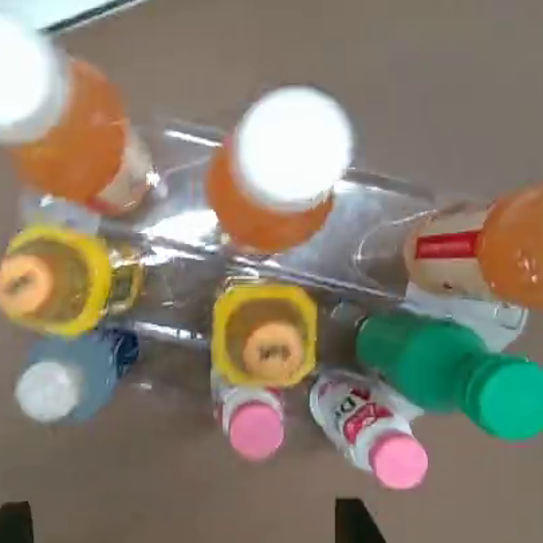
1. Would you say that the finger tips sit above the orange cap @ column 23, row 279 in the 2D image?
no
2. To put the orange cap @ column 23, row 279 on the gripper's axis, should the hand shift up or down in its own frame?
up
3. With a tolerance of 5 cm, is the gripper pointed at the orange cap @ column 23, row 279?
no
